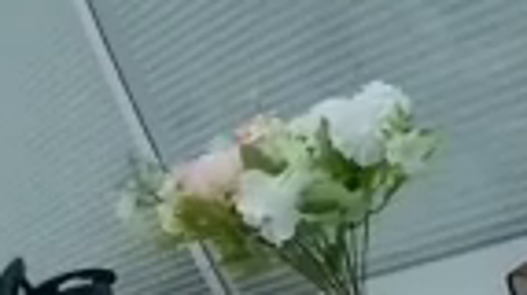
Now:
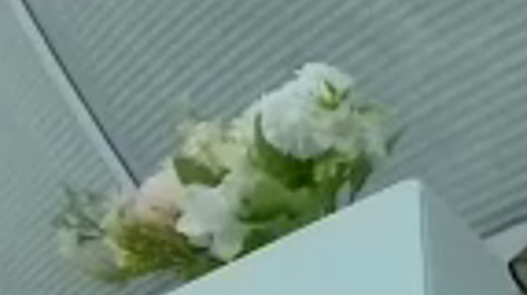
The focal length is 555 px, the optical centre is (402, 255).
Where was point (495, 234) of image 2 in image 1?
[494, 244]
